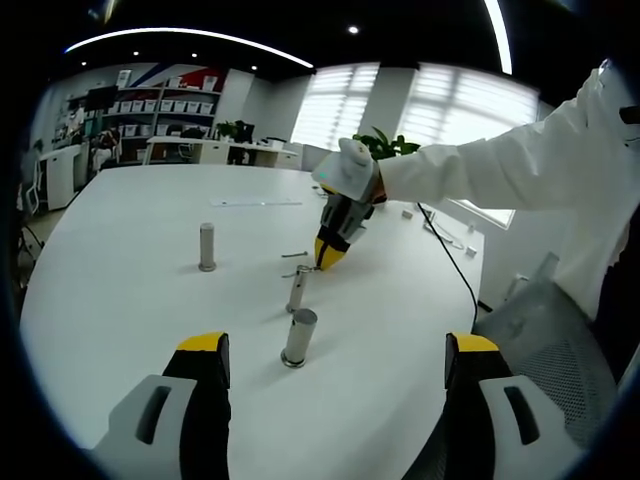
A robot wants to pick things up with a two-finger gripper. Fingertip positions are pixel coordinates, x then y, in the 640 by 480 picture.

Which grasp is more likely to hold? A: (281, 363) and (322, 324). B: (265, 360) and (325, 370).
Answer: A

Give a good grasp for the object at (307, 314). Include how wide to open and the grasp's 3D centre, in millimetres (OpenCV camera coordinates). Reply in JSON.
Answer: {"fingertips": [[274, 345], [320, 332]], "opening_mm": 47, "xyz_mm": [-30, 84, 172]}

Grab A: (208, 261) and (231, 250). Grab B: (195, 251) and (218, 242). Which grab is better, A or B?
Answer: B

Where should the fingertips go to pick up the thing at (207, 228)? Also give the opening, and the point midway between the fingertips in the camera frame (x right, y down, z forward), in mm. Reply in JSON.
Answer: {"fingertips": [[192, 246], [220, 246]], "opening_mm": 41, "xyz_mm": [-170, 4, 248]}

